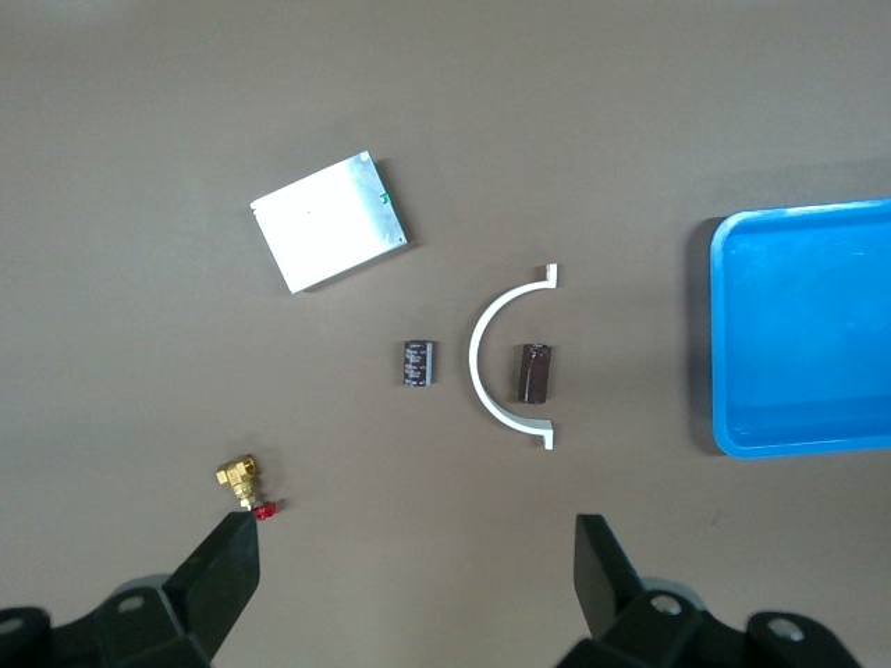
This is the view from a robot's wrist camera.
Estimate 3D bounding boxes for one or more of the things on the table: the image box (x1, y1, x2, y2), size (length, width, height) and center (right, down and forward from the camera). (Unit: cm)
black cylindrical capacitor: [518, 344, 551, 405]; [6.1, 2.9, 2.5]; [9.5, 4.2, 58.4] cm
white curved plastic handle: [469, 263, 558, 450]; [19.4, 8.9, 2.6]; [7.2, 2.4, 58.2] cm

